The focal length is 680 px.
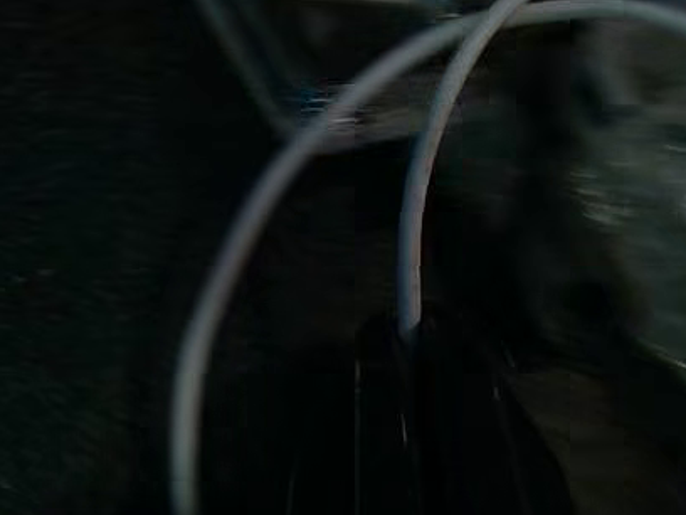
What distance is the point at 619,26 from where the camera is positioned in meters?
0.115

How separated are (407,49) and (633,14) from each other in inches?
1.63

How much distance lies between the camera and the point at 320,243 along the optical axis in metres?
0.112

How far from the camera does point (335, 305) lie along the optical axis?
4.27 inches

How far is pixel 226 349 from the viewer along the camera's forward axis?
0.336 feet

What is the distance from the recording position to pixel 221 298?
104mm

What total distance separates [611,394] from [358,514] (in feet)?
0.182

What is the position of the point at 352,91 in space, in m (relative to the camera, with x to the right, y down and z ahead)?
(0.001, -0.026, 0.106)

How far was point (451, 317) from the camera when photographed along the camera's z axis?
0.312 feet

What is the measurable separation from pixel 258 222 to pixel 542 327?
48mm

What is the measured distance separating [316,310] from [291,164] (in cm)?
2.4

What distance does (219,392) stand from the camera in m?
0.104

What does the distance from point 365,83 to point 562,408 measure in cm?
5.9

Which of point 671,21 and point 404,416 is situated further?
point 671,21

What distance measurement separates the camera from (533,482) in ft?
0.223

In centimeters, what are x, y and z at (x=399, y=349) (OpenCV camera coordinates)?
(0.8, 1.2, 9.2)

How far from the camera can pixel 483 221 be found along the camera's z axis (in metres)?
0.113

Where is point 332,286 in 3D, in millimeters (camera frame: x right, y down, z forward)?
(-2, 5, 110)
